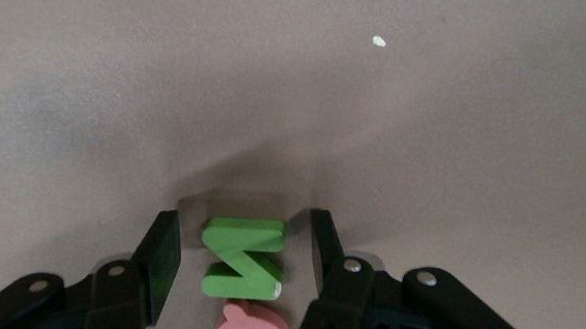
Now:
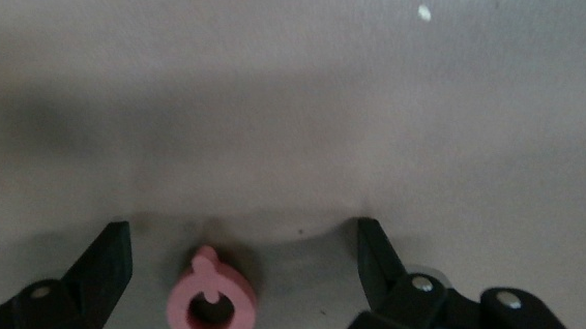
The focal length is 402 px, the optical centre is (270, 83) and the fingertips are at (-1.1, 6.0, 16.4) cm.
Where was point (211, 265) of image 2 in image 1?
[242, 310]
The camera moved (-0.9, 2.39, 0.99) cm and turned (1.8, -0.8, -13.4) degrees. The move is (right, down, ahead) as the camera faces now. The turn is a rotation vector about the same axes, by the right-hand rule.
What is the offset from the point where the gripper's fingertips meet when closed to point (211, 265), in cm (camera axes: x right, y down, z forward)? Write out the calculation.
Same point in image 1: (242, 310)
Lens distortion: small
With the camera's turn undone = (242, 310) rotated by (-1.8, 0.8, 13.4) degrees = (193, 314)
Shift in y = 314 − 265 = 49 px
Pixels from centre = 314 − 83 = 231 px
Depth = (focal length × move down − pixels from centre × move ahead) / shift = (402 × 2.39 − 231 × 0.99) / 49 = (960.78 − 228.69) / 49 = 732.09 / 49 = 14.9 cm
Right of the camera = (x − centre x) × depth / focal length = (211 − 270) × 14.9 / 402 = -2.2 cm
Down from the camera = (y − centre y) × depth / focal length = (265 − 83) × 14.9 / 402 = 6.7 cm
Offset = (right, down, depth) − fingertips = (-2.2, 6.7, 14.9) − (-1.1, 6.0, 16.4) = (-1.1, 0.7, -1.5) cm
Would the fingertips close on that exact spot? yes
